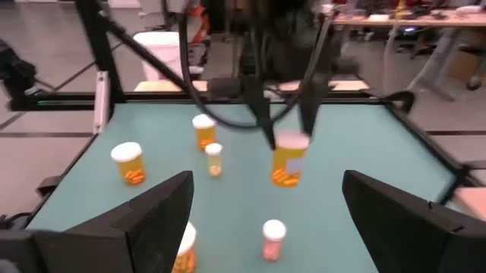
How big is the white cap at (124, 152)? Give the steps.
True span ≈ 4.7 cm
Endpoints: (112, 156), (140, 147)
Apparent span = √((140 − 112)² + (156 − 147)²) = 29 px
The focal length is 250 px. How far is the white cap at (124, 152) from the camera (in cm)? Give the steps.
Distance from the camera = focal length × true span ÷ apparent span = 250 × 4.7 ÷ 29 = 40.5 cm
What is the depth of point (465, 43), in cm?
278.0
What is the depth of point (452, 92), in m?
2.722
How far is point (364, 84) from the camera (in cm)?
78.1
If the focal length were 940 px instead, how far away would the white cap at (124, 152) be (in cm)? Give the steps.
Distance from the camera = focal length × true span ÷ apparent span = 940 × 4.7 ÷ 29 = 152.3 cm
